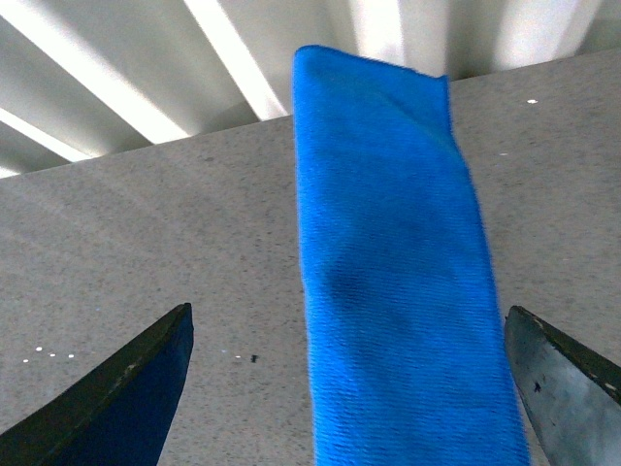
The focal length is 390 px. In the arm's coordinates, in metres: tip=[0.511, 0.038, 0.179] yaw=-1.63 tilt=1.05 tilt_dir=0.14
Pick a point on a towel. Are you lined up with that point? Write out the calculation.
Towel: at (410, 376)
Going straight down, the gripper lands at: (395, 381)
Error right in the image ~ 0.008 m
Error up in the image ~ 0.002 m
Image right, in the arm's axes = (cos(yaw), sin(yaw)) = (cos(-1.63), sin(-1.63)) = (-0.059, -0.998)
Image up, in the arm's axes = (-sin(yaw), cos(yaw)) = (0.998, -0.059)
Move = error right * image right + error up * image up = 0.008 * (-0.059, -0.998) + 0.002 * (0.998, -0.059) = (0.002, -0.008) m
New position = tip + move = (0.511, 0.038) + (0.002, -0.008) = (0.513, 0.030) m
Distance to move = sqrt(0.002**2 + (-0.008)**2) = 0.008 m
Lined up (within 0.02 m)? 0.008 < 0.02, so yes
